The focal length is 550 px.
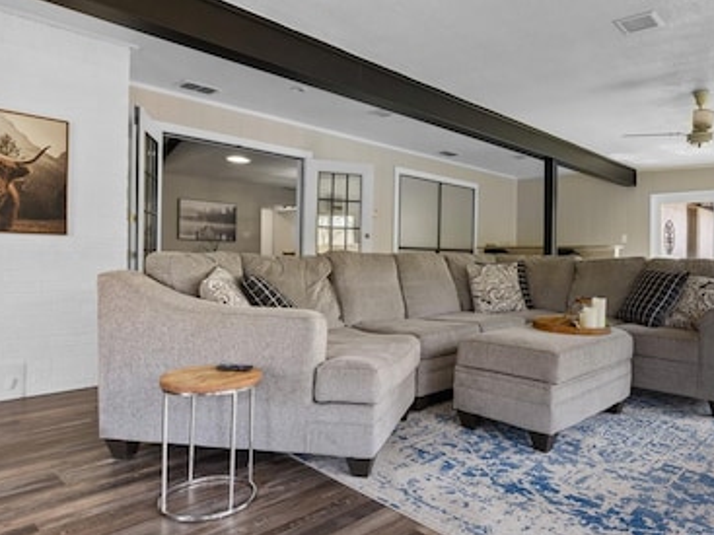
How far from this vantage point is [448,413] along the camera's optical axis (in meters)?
3.29

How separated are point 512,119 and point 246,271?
3419 millimetres

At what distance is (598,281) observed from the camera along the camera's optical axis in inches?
165

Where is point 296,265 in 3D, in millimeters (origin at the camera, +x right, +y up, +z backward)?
(-351, 11, -3613)

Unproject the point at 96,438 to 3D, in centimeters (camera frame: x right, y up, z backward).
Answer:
(-127, -87, -304)

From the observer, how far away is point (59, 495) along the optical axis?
7.73 feet

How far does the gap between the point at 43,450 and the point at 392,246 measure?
4792mm

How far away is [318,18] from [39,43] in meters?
1.89

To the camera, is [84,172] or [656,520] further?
[84,172]

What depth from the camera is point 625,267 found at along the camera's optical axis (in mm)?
4101

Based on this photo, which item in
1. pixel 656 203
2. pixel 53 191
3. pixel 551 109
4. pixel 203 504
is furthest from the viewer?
pixel 656 203

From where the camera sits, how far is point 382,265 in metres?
4.08

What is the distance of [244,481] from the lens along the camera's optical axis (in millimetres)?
2392

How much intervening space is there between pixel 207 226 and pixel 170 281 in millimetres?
6492

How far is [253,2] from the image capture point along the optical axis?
3.28 meters

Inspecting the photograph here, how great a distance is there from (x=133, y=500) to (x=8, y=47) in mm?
3090

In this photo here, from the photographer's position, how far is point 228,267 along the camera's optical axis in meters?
3.22

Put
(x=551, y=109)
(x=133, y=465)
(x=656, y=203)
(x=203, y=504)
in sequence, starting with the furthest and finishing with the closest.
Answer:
(x=656, y=203), (x=551, y=109), (x=133, y=465), (x=203, y=504)

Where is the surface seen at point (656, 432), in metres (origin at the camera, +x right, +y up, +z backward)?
(1.64, -0.91, -2.75)

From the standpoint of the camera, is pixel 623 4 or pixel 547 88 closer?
pixel 623 4

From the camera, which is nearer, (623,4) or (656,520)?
(656,520)

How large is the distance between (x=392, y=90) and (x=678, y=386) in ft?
9.76

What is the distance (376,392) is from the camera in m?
2.33
